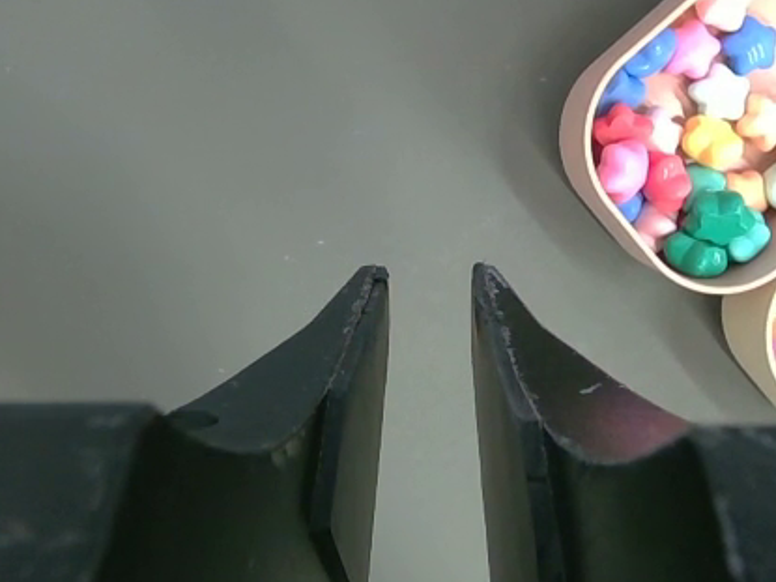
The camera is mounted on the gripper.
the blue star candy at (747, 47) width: 2.2 centimeters.
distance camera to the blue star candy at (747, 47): 29.0 centimeters.
